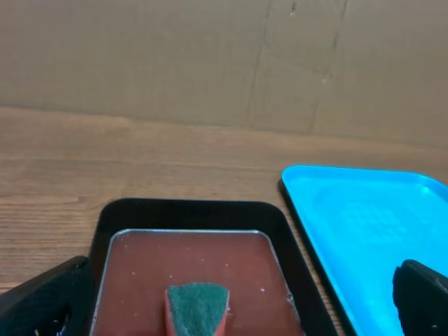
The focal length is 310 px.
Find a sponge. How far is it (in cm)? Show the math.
Position in the image: (196, 300)
Opposite edges: (165, 309), (226, 309)
Apparent size = 226 - 165 = 61 px
Real size ~ 4.8 cm
Distance = focal length * real size / apparent size = 310 * 4.8 / 61 = 24.4 cm
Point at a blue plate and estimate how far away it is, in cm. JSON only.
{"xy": [383, 217], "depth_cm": 44.3}
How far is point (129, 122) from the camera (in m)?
0.562
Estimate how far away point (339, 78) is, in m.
0.624
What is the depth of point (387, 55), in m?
0.620
